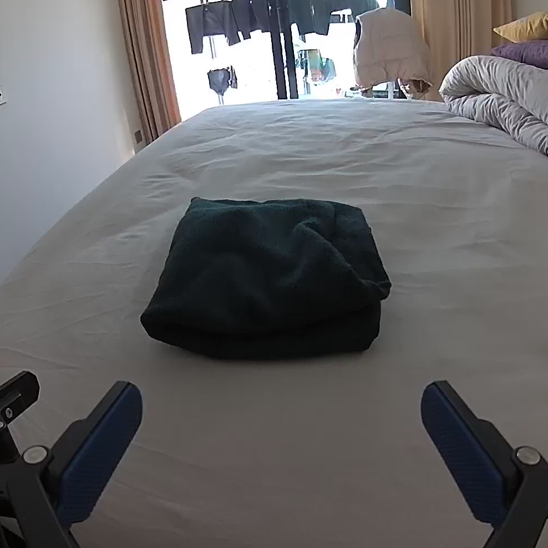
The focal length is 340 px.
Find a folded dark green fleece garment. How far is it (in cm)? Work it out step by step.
Location: (265, 277)
Opposite edges: (159, 278), (390, 281)
Size in pixels = sqrt((390 - 159)^2 + (281 - 278)^2) = 231 px
True size ≈ 26.0 cm
Depth = focal length * true size / size in pixels = 340 * 26.0 / 231 = 38.3 cm
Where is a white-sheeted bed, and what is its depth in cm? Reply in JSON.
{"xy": [473, 343], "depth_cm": 29.6}
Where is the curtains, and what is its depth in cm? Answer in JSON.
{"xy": [143, 22], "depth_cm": 173.2}
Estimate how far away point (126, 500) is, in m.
0.209
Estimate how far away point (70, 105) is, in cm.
142.5
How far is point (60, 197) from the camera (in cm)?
145.0
